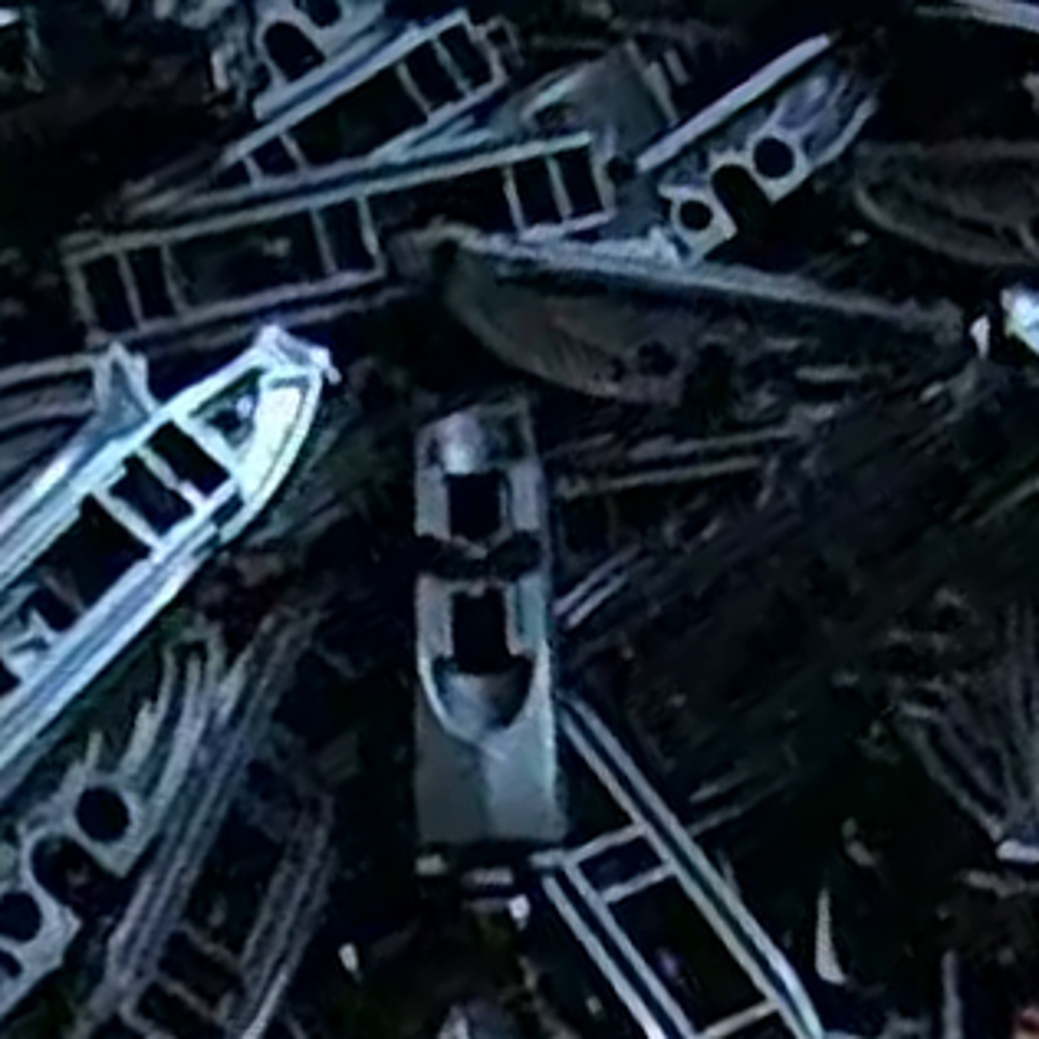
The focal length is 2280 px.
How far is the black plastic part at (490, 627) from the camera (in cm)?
27.1
